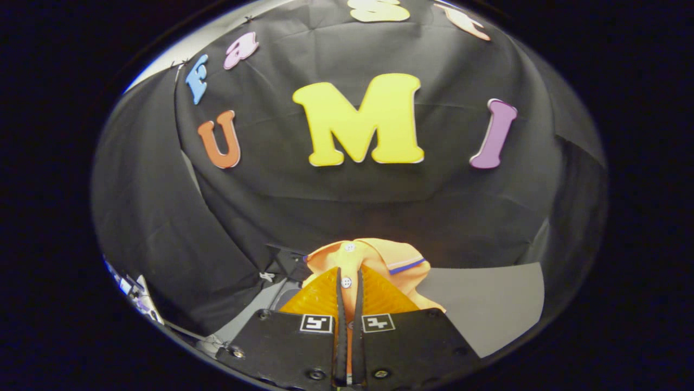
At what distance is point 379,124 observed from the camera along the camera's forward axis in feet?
1.437

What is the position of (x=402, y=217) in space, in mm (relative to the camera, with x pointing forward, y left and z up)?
(649, -194, -86)

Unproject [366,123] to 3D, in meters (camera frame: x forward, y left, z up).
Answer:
(0.446, -0.041, 0.238)

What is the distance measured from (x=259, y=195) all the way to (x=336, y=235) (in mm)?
448

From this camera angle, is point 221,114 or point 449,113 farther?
point 221,114

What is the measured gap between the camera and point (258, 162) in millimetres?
666

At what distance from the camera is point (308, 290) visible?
0.095m

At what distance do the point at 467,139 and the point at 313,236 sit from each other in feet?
2.740

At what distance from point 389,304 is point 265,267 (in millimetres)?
1503

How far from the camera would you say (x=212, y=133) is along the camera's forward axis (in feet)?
2.085

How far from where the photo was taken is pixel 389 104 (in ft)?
1.301

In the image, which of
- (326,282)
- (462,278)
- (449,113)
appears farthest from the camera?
(449,113)

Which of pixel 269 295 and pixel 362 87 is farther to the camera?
pixel 269 295

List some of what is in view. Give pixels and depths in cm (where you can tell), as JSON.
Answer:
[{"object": "orange shirt", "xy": [374, 258], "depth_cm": 14.1}, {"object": "tabletop", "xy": [488, 304]}]

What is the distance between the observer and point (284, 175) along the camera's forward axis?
26.16 inches

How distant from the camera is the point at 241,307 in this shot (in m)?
0.918

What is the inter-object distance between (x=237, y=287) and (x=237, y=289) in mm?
20

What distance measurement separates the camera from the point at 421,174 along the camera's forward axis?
1.724ft
